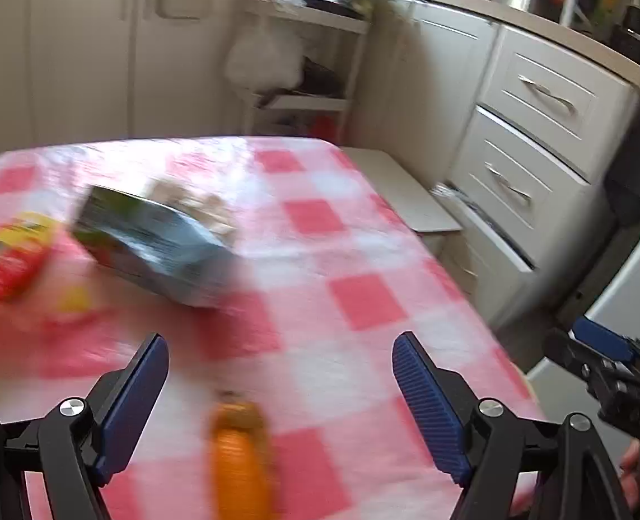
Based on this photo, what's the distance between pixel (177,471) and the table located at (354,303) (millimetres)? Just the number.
178
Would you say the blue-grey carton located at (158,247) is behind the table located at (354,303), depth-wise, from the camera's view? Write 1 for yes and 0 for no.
0
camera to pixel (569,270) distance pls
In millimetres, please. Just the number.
877
